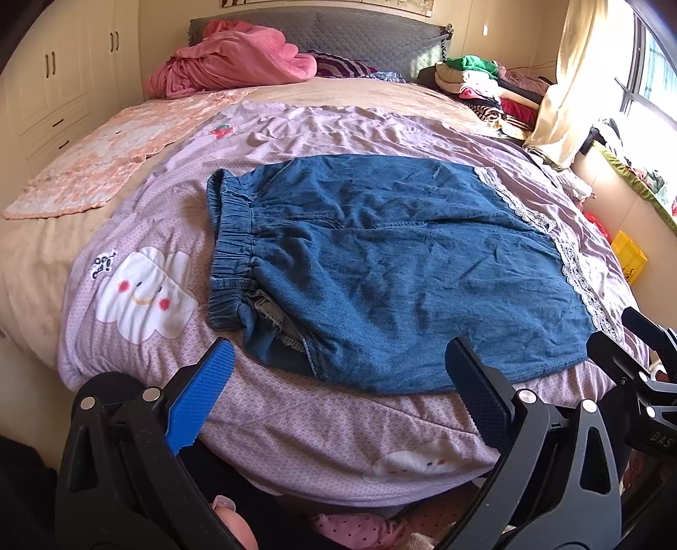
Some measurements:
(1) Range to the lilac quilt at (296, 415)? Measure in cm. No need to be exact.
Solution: Around 17 cm
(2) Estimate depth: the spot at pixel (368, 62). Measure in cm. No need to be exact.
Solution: Around 151 cm
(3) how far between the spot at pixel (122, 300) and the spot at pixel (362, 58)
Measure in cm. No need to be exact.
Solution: Around 212 cm
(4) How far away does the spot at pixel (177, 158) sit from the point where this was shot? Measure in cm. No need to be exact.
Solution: Around 36 cm
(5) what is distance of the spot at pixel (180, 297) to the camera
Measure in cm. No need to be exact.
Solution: Around 21 cm
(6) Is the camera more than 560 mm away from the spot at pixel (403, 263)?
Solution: No
